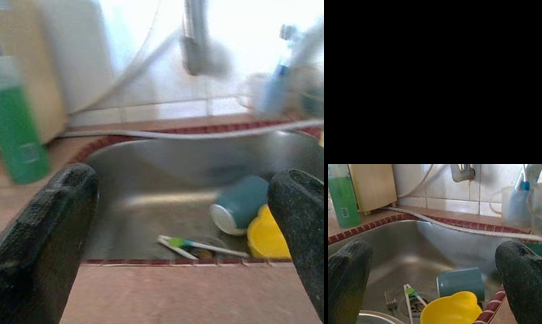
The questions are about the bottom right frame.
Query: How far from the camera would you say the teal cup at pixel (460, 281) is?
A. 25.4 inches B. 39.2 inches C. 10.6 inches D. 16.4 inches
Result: D.
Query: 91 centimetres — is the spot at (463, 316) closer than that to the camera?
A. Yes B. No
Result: A.
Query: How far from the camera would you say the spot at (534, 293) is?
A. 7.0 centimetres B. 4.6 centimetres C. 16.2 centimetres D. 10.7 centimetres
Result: A.
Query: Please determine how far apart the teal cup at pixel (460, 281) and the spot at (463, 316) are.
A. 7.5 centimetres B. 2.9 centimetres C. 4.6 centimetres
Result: A.
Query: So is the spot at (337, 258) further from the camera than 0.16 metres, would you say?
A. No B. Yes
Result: A.
